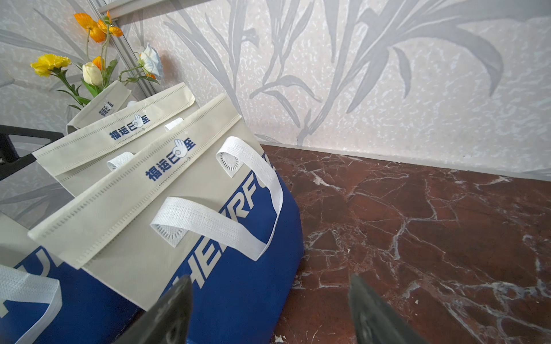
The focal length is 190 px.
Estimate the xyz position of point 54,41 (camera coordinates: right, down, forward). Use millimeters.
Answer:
(-598, -343, 537)

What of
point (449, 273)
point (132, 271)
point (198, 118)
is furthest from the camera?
point (449, 273)

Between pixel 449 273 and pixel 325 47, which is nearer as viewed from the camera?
pixel 449 273

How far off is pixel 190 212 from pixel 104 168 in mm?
165

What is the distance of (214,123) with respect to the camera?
0.220 m

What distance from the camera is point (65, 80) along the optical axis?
0.488 meters

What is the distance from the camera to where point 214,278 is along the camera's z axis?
0.195 m

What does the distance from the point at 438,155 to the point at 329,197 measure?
0.889ft

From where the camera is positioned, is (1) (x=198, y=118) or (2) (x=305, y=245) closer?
(1) (x=198, y=118)

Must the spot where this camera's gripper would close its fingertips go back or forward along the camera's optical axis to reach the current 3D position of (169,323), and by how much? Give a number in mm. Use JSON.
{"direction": "back", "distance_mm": 22}

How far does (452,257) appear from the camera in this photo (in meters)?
0.295

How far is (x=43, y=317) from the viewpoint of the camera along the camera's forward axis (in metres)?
0.219

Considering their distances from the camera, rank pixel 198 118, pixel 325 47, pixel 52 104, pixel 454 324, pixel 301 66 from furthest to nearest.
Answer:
pixel 52 104
pixel 301 66
pixel 325 47
pixel 454 324
pixel 198 118

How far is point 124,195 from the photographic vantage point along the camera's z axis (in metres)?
0.152

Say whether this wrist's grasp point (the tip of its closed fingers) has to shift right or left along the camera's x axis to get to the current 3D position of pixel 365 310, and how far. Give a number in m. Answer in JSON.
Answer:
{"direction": "right", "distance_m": 0.038}

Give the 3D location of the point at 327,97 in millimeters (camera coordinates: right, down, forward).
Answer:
(144, -174, 478)

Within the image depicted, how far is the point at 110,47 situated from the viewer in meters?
0.638

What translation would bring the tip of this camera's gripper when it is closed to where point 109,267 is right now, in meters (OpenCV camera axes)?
(-0.114, 0.012, 0.042)

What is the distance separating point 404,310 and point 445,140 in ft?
1.141

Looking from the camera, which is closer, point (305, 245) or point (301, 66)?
point (305, 245)

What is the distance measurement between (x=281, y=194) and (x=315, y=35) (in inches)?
13.56

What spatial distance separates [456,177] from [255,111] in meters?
0.507

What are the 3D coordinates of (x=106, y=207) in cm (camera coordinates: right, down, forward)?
(-12.0, 2.4, 14.2)

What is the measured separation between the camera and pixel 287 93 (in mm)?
521

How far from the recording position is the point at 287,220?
10.87 inches

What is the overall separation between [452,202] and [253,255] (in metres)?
0.384

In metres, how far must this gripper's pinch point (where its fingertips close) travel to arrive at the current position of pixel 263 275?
0.154
